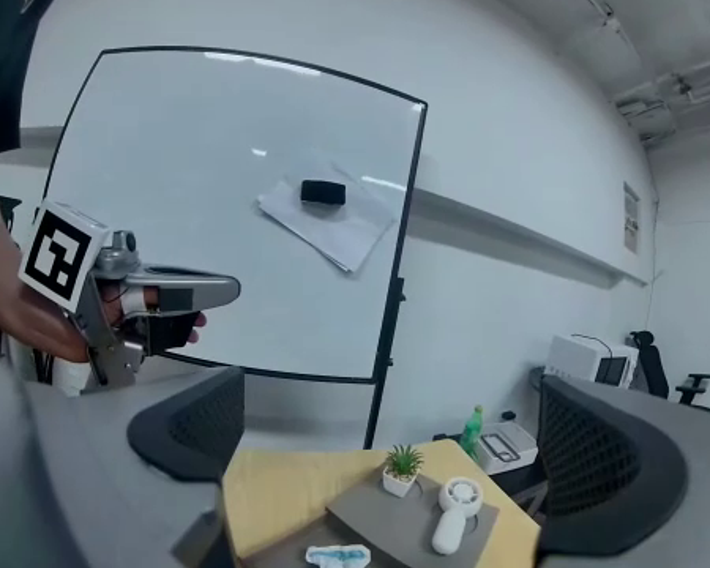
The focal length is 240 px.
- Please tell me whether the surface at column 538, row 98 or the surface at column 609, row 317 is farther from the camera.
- the surface at column 609, row 317
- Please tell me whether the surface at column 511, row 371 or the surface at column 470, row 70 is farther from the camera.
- the surface at column 511, row 371
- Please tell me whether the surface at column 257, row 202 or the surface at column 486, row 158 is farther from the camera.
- the surface at column 486, row 158
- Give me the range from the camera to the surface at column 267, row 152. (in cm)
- 57.4 centimeters
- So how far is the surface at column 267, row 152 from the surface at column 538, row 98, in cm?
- 162.6 centimeters
